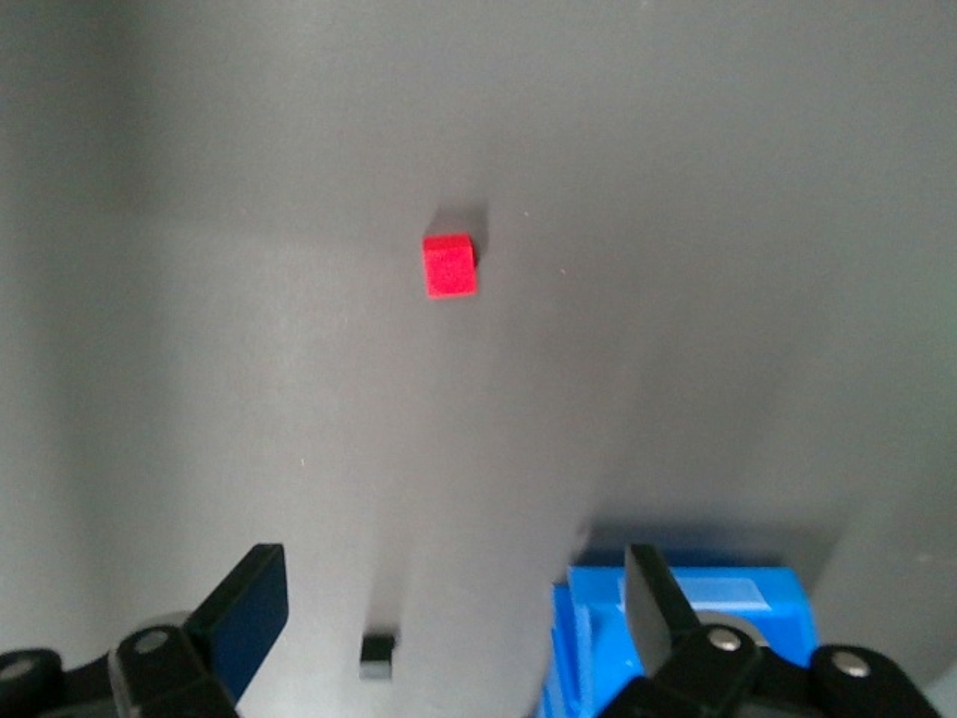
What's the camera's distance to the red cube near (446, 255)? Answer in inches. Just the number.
16.2
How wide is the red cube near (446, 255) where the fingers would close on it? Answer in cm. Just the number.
3.5
